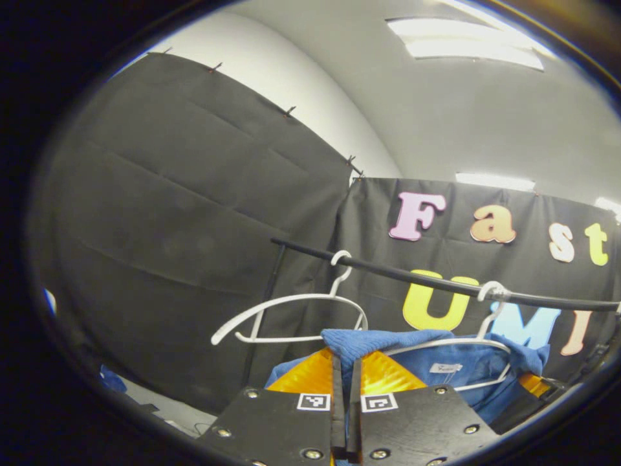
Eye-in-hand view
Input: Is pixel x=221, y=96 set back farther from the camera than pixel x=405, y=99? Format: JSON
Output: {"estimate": false}
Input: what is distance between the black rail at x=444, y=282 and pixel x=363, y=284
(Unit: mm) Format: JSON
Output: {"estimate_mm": 772}
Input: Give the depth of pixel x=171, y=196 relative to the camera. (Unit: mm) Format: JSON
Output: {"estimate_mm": 677}
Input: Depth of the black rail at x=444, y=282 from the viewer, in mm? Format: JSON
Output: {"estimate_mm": 247}
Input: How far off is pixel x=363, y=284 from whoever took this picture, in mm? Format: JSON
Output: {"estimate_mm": 986}
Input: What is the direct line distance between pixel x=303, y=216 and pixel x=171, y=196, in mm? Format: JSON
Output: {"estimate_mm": 691}
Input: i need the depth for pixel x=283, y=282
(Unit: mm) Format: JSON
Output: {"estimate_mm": 1003}
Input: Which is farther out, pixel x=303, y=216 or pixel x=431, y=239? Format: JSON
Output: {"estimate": "pixel x=303, y=216"}
